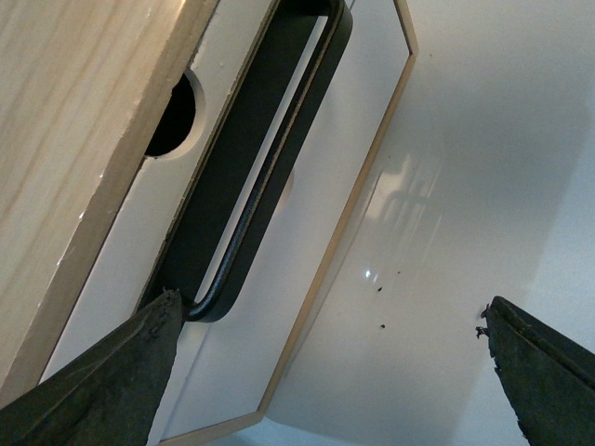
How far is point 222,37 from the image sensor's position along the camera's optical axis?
15.6cm

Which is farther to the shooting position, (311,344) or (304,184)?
(311,344)

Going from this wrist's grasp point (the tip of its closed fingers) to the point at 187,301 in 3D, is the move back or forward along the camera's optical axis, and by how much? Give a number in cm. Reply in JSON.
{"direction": "forward", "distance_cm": 6.0}

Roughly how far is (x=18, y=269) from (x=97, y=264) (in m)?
0.033

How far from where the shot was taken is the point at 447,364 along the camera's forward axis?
26.1 centimetres

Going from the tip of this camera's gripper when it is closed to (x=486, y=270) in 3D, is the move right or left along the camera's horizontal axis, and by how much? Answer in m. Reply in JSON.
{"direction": "right", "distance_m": 0.128}

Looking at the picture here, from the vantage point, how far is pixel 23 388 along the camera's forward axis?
5.25 inches

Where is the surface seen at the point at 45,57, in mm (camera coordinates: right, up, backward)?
(-130, 88, -189)

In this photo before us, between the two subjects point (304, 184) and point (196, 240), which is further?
point (304, 184)

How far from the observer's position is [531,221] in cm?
26.3

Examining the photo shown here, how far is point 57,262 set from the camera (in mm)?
133

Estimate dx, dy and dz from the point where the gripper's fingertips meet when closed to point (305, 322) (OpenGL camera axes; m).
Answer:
(-0.002, -0.060, -0.215)

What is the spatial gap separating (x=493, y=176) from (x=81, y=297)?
11.06 inches

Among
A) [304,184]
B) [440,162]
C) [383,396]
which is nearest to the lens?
[304,184]

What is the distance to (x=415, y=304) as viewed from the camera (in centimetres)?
28.2

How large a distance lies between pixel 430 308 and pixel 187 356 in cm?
17.7

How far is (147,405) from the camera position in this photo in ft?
0.278

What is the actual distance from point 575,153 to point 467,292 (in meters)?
0.125

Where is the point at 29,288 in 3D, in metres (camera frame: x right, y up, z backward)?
(-0.100, -0.023, -0.137)

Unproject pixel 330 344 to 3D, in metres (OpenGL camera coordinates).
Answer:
(0.027, -0.095, -0.303)

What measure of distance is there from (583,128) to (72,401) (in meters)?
0.334

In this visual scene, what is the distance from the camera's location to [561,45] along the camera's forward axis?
289 millimetres

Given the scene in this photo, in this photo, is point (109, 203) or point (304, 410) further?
point (304, 410)

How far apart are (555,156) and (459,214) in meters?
0.077

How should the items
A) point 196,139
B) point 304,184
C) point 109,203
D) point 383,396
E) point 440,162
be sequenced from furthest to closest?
1. point 440,162
2. point 383,396
3. point 304,184
4. point 196,139
5. point 109,203

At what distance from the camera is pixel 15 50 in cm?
21.2

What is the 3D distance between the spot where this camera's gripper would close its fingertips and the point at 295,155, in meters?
0.085
